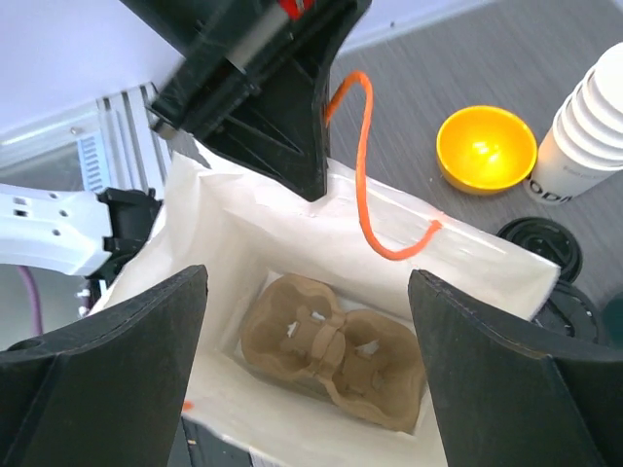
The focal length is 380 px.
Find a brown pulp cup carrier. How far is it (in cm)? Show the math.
Location: (299, 336)
Edge pixels: (252, 307), (421, 390)
Size in the image = √((421 - 252)² + (390 - 307)²) = 188 px
True size ≈ 18.6 cm
Depth = focal length · true size / size in the image = 380 · 18.6 / 188 = 37.6 cm
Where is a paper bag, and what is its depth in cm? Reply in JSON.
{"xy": [228, 219], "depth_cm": 28.0}
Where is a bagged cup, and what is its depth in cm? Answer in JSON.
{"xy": [563, 174], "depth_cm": 39.7}
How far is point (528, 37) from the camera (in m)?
0.559
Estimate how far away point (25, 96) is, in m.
0.541
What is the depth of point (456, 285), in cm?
22.2
